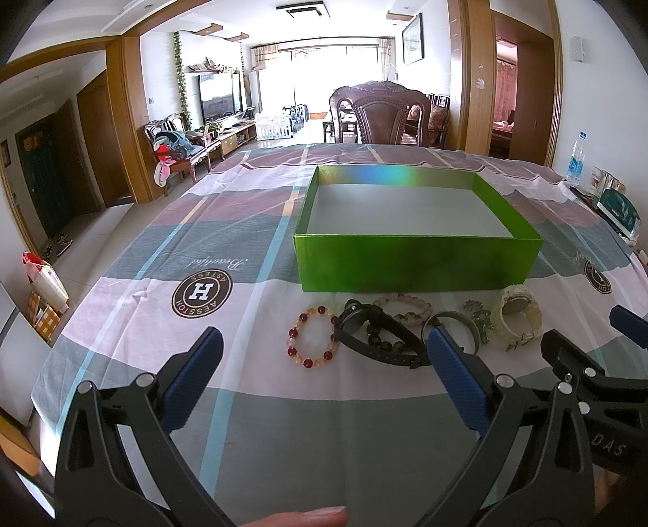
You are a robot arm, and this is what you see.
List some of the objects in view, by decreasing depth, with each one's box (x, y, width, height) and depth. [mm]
flat screen television: [199, 73, 43, 50], 3661 mm
brown wooden chair: [143, 120, 53, 76], 2242 mm
brown wooden chair: [402, 94, 48, 55], 2226 mm
brown wooden chair: [330, 81, 101, 65], 928 mm
green box: [294, 165, 249, 128], 232 mm
dark bangle bracelet: [420, 311, 60, 43], 218 mm
black wristwatch: [334, 299, 97, 70], 210 mm
red beaded bracelet: [286, 305, 53, 63], 203 mm
beige wristwatch: [490, 285, 52, 66], 197 mm

